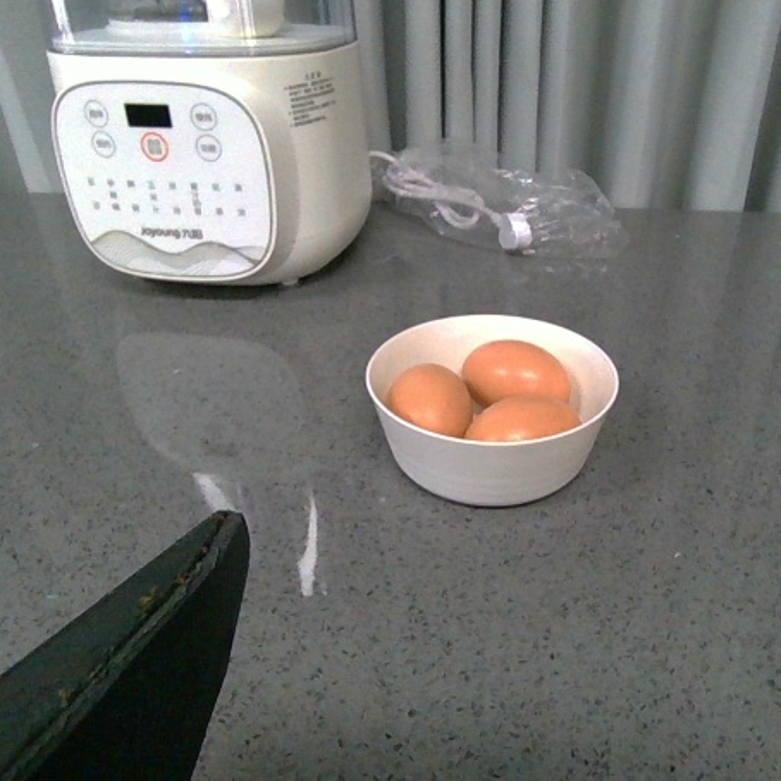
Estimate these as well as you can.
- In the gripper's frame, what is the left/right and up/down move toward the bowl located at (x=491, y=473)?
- The gripper should go 1 cm to the right and 11 cm down.
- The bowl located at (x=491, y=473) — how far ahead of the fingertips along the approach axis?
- About 15 cm, forward only.
